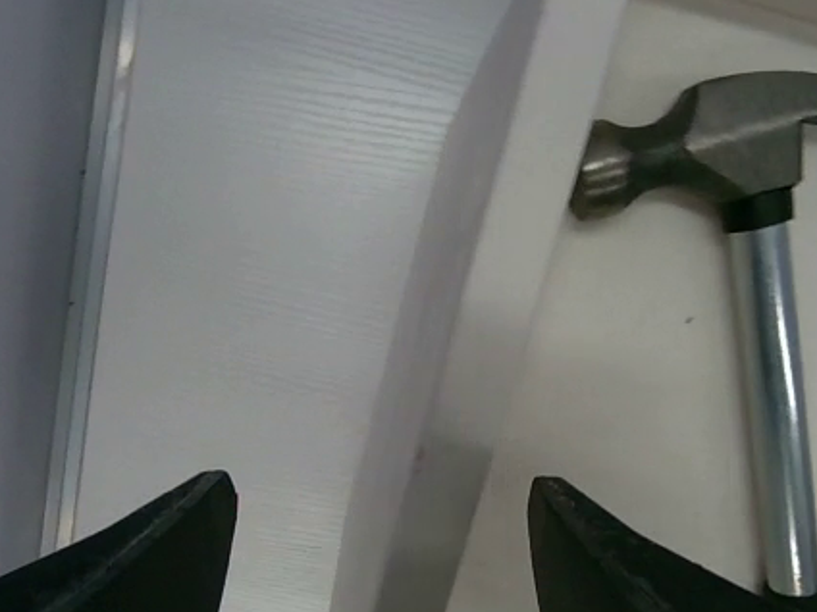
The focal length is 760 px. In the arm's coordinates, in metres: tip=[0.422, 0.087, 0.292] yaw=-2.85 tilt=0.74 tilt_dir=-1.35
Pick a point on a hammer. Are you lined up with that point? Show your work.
Hammer: at (729, 141)
Spot straight below the gripper: (368, 361)
Error right in the image ≈ 0.072 m
Error up in the image ≈ 0.070 m
Image right, in the arm's axes = (cos(yaw), sin(yaw)) = (cos(-2.85), sin(-2.85)) = (-0.958, -0.287)
Image up, in the arm's axes = (-sin(yaw), cos(yaw)) = (0.287, -0.958)
Move = error right × image right + error up × image up = 0.072 × (-0.958, -0.287) + 0.070 × (0.287, -0.958) = (-0.049, -0.088) m
Goal = tip + move = (0.422, 0.087) + (-0.049, -0.088) = (0.373, -0.001) m
Distance to move = √((-0.049)² + (-0.088)²) = 0.101 m
Lined up (within 0.02 m)? 0.101 ≥ 0.02, so no
